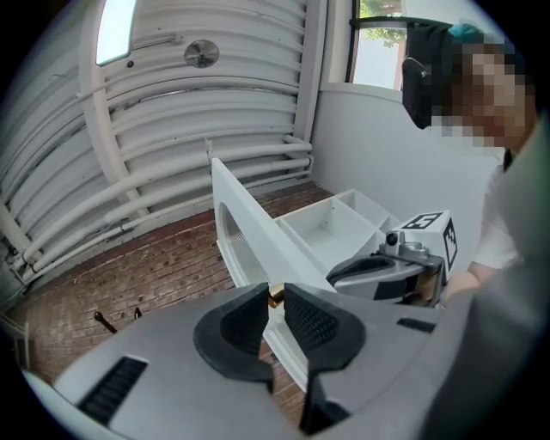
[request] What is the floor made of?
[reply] Reddish-brown bricks or tiles
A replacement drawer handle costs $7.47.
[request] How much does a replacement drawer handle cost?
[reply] A replacement drawer handle costs $7.47.
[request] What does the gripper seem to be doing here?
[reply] It seems to be pulling open a white drawer by its handle or knob.
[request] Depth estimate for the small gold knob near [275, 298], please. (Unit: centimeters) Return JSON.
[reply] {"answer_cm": 10.8}
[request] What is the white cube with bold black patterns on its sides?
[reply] It looks like a block carrying black-and-white tracking markers.
